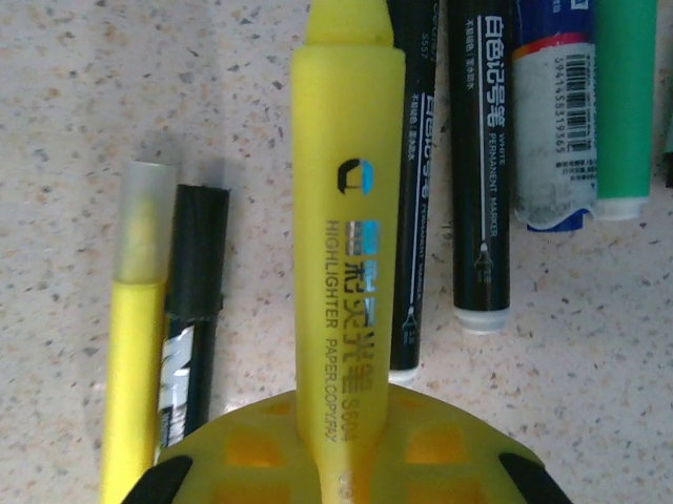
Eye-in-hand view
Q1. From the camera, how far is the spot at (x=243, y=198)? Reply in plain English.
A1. Roughly 12.6cm.

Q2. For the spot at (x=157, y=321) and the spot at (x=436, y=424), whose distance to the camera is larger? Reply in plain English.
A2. The spot at (x=157, y=321) is deeper.

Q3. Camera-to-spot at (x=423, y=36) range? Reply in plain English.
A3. 10.2cm, roughly.

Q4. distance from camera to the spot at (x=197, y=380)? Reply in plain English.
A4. It's roughly 12.1cm from the lens.

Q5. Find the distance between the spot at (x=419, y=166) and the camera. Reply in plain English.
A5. The spot at (x=419, y=166) sits about 10.7cm away.

